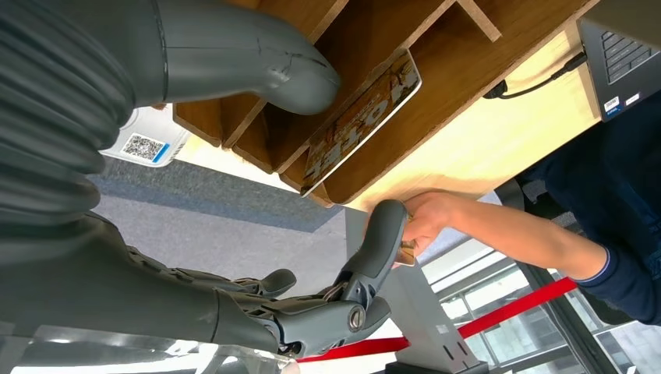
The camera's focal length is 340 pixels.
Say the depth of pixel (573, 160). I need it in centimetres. 64 centimetres.
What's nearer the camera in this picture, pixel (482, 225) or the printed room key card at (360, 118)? The printed room key card at (360, 118) is in front.
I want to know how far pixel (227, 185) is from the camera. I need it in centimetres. Estimated at 159 centimetres.
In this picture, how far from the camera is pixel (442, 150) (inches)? Somewhere near 15 inches.
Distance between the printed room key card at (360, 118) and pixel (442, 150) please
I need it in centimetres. I get 29 centimetres.
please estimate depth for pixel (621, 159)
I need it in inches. 22 inches, roughly.
